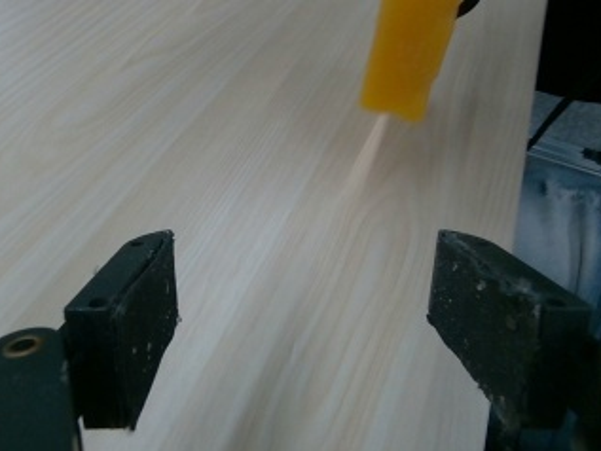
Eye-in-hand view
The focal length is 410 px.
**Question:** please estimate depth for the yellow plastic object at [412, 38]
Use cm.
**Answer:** About 16.4 cm.

